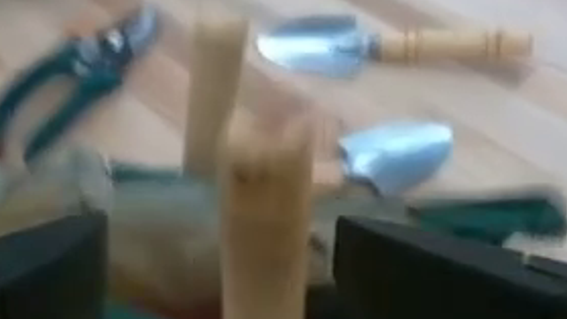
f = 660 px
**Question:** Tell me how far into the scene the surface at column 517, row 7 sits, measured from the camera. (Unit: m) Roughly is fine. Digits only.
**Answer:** 0.50

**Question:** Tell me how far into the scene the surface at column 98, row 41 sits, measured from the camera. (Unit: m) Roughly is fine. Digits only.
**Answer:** 0.45

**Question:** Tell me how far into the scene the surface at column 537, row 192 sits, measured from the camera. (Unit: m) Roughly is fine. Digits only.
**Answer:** 0.40

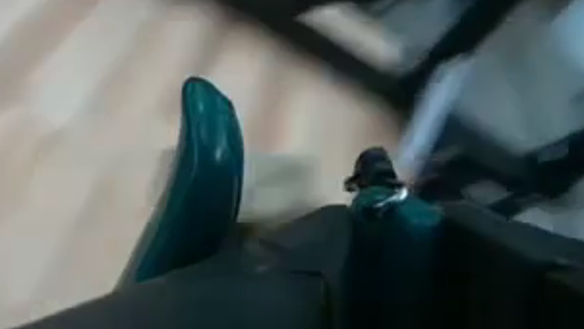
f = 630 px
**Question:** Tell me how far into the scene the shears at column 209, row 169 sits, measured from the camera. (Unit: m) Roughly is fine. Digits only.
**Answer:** 0.10

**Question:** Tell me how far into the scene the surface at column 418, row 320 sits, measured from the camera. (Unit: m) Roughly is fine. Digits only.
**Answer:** 0.10

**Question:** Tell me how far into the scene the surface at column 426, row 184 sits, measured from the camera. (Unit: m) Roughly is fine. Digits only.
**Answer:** 0.73

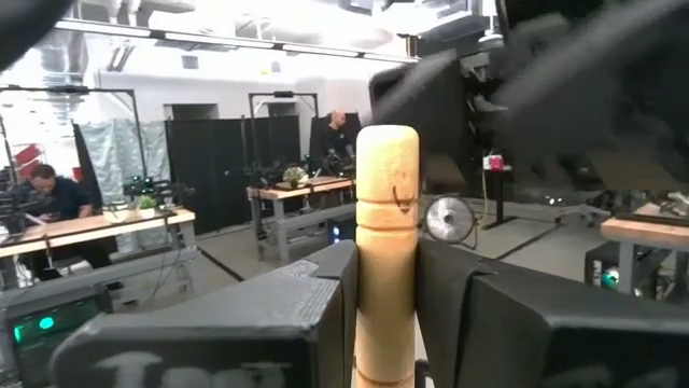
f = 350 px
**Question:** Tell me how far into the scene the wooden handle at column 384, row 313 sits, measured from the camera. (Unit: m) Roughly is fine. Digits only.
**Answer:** 0.09

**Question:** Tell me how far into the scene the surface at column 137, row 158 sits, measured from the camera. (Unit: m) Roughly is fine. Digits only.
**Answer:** 3.82

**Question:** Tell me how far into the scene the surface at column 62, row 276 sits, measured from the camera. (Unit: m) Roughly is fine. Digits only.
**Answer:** 2.42

